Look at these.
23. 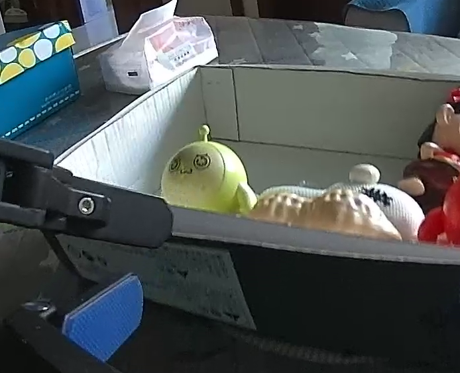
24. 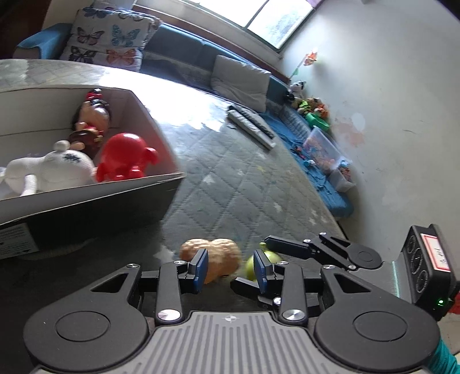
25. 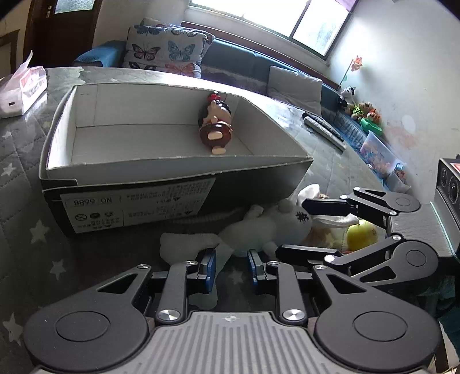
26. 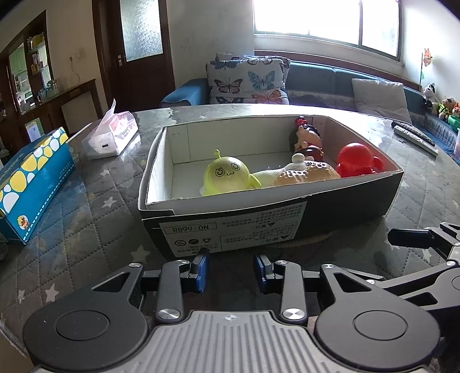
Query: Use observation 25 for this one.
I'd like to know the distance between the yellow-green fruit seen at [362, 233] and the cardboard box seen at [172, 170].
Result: Roughly 241 mm
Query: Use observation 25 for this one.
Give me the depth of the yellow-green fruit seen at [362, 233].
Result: Roughly 241 mm
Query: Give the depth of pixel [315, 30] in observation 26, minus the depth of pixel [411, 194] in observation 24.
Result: 427 mm
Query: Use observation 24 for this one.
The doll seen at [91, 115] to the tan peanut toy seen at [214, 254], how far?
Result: Roughly 212 mm
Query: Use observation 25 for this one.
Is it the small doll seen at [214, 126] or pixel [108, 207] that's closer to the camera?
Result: Pixel [108, 207]
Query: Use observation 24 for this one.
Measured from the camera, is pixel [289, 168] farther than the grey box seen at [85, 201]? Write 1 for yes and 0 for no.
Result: 1
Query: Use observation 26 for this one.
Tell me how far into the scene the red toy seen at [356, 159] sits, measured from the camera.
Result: Roughly 207 mm
